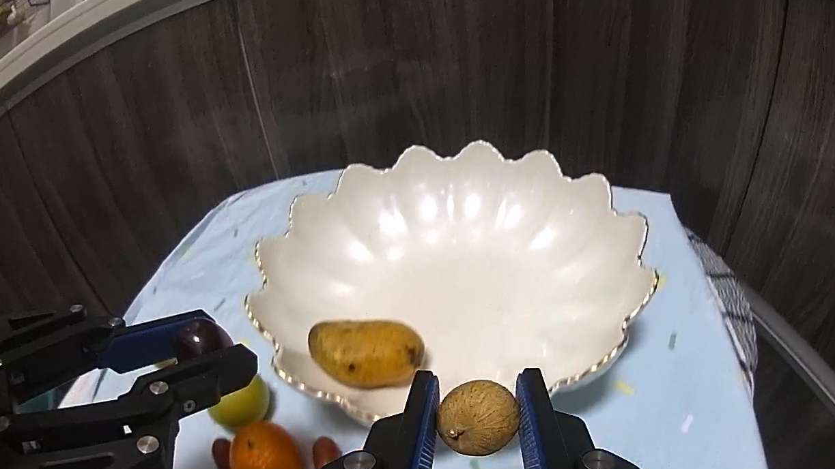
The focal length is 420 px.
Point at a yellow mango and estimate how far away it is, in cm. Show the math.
Position in the image: (366, 353)
Edge pixels: (310, 354), (424, 354)
Span in the image = 424 − 310 = 114 px
Physical span ≈ 7.1 cm
Distance = focal length × physical span ÷ span in the image = 420 × 7.1 ÷ 114 = 26.2 cm
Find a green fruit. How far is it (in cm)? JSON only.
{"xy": [242, 403], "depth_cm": 23.0}
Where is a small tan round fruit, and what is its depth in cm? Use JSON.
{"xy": [477, 418], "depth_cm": 10.3}
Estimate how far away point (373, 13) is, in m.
0.459
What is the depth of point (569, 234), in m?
0.340
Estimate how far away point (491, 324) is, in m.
0.303
